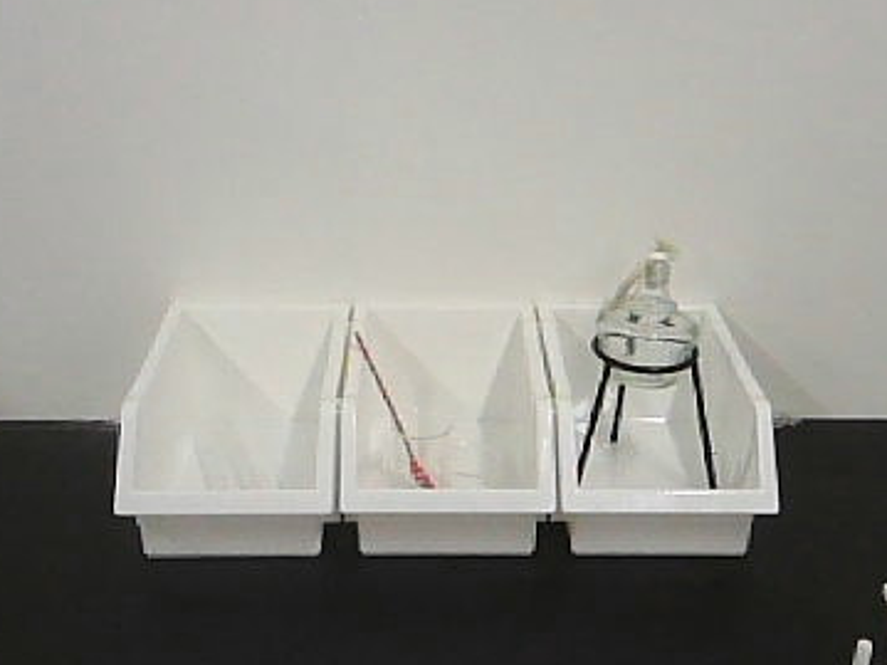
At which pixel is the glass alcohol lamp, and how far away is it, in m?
(643, 330), 0.930 m
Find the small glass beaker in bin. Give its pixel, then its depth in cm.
(428, 451), 99.8 cm
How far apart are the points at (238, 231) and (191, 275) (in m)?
0.058
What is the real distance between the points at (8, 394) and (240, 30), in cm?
38.8
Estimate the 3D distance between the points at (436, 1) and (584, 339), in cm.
30.7
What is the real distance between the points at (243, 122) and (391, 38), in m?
0.137
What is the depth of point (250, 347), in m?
1.046
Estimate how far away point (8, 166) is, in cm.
100.0
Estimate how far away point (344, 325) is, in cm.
102.1
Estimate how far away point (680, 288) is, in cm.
103.9
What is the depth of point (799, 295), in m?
1.041
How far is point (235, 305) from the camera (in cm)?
104.1
